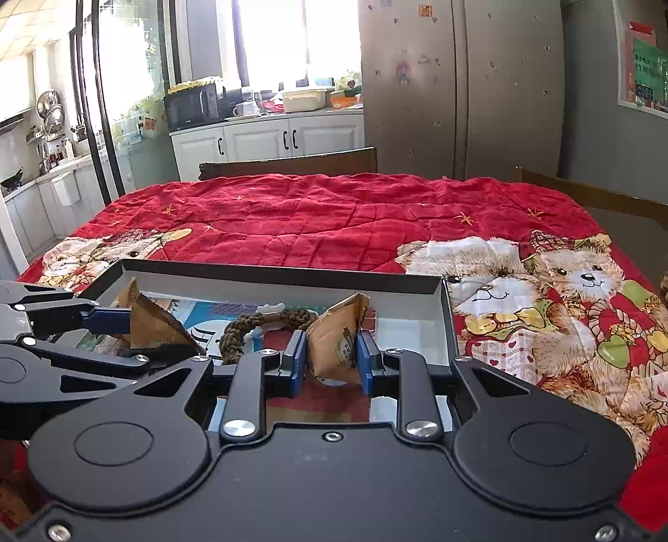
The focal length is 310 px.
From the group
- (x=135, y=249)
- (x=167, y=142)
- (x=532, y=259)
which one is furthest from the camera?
(x=167, y=142)

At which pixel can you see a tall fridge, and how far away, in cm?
[459, 84], 104.0 cm

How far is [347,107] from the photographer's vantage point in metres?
1.64

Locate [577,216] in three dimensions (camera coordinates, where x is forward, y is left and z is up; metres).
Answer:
(0.355, -0.366, 0.068)

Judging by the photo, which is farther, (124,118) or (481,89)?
(124,118)

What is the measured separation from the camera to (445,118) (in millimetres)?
1131

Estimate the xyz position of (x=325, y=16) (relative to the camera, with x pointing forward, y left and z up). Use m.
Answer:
(1.612, 0.047, 1.662)

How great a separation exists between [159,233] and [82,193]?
259.8 centimetres

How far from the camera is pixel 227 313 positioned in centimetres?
24.5

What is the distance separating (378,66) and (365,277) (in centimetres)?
118.8

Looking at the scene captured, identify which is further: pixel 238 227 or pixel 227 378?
pixel 238 227

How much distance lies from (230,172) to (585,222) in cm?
75.4

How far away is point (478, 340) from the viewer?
20.7 cm

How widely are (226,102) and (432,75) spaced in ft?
4.37

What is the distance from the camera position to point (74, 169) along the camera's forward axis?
195.2cm

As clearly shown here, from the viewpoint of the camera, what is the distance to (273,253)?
0.34m

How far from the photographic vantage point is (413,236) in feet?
1.14

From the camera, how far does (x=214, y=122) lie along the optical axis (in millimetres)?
1733

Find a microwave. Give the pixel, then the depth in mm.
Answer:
(192,106), 1709 mm
